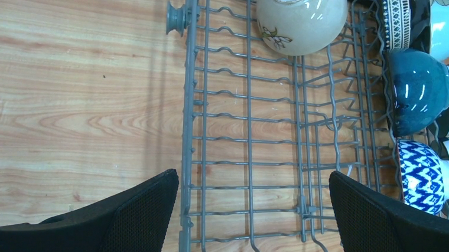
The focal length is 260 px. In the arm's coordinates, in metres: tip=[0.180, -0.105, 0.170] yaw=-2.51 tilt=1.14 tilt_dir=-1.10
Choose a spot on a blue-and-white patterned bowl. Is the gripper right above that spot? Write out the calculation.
Blue-and-white patterned bowl: at (421, 176)
Going straight down, the gripper lands at: (206, 190)
Gap right in the image: about 0.230 m
Gap up in the image: about 0.020 m
Image right, in the arm's axes = (cos(yaw), sin(yaw)) = (cos(-2.51), sin(-2.51)) = (-0.807, -0.590)
Image up, in the arm's axes = (-sin(yaw), cos(yaw)) = (0.590, -0.807)
Move = gap right * image right + gap up * image up = 0.230 * (-0.807, -0.590) + 0.020 * (0.590, -0.807) = (-0.174, -0.152) m
Goal = tip + move = (0.180, -0.105) + (-0.174, -0.152) = (0.006, -0.257) m
Length of the move = sqrt((-0.174)^2 + (-0.152)^2) = 0.231 m
Lined up (within 0.02 m)? 0.231 >= 0.02, so no
